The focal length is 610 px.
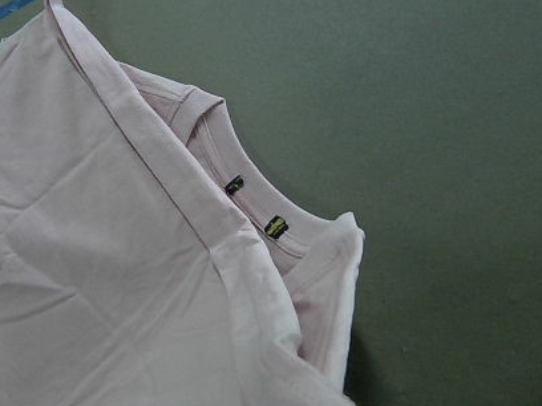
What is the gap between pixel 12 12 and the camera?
0.44 metres

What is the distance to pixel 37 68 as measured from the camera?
425mm

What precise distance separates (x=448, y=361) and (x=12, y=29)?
0.37 m

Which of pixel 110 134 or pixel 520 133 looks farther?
pixel 110 134

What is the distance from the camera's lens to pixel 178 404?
13.56 inches

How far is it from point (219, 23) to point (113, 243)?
0.16 m

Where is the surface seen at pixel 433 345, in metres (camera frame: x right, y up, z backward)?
(0.089, -0.079, -0.344)

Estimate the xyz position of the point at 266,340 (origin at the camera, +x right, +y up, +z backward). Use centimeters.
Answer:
(-0.2, -6.2, -27.9)

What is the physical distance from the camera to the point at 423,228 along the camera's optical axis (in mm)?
359

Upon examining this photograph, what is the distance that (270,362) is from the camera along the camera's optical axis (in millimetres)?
272

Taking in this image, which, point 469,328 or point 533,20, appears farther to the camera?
point 533,20

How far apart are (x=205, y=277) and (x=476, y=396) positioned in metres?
0.16

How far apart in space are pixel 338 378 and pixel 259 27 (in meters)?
0.23

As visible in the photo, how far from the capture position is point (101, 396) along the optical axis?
36.3cm

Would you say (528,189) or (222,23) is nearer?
(528,189)

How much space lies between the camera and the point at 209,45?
16.09 inches

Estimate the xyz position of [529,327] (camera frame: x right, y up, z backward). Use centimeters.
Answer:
(13.9, -6.7, -33.9)

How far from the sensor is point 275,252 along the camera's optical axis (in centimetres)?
36.7

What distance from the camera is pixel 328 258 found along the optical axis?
1.140ft

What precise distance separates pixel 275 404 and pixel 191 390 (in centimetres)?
9.6

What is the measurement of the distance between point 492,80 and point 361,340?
0.17m

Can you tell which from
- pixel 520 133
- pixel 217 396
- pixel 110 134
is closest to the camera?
pixel 217 396

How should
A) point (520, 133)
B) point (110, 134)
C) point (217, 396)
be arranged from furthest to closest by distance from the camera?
point (110, 134) → point (520, 133) → point (217, 396)
